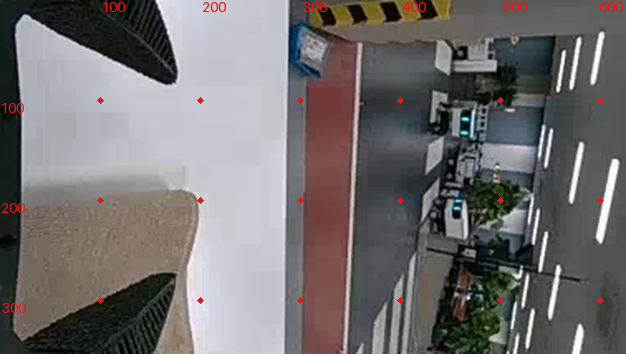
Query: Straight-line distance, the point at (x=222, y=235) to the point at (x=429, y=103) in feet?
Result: Approximately 20.0 ft.
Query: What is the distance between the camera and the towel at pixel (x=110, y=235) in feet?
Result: Approximately 1.0 ft.
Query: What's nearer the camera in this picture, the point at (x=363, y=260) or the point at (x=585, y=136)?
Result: The point at (x=363, y=260).
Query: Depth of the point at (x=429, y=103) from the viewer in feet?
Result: Approximately 19.8 ft.
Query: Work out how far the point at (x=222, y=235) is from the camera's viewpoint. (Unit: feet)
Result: Approximately 1.4 ft.
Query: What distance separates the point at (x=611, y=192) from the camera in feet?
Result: Approximately 16.2 ft.
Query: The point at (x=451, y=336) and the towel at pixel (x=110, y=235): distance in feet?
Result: Approximately 34.9 ft.
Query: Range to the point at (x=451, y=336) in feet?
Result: Approximately 30.6 ft.
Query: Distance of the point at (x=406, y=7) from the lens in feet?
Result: Approximately 6.1 ft.
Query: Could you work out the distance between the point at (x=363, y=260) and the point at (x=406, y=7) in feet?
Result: Approximately 8.7 ft.
